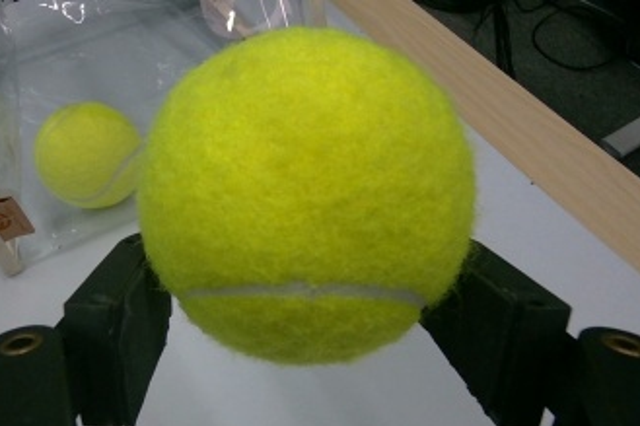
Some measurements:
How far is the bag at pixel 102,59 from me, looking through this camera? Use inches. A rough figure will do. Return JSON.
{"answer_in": 14}
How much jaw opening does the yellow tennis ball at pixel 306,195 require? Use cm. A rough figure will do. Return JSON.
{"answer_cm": 5}
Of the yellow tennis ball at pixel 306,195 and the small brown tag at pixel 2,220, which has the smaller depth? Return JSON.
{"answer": "yellow tennis ball"}
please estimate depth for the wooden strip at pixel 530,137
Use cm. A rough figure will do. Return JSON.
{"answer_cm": 35}
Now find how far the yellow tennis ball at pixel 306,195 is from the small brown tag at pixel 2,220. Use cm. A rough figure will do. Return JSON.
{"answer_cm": 24}
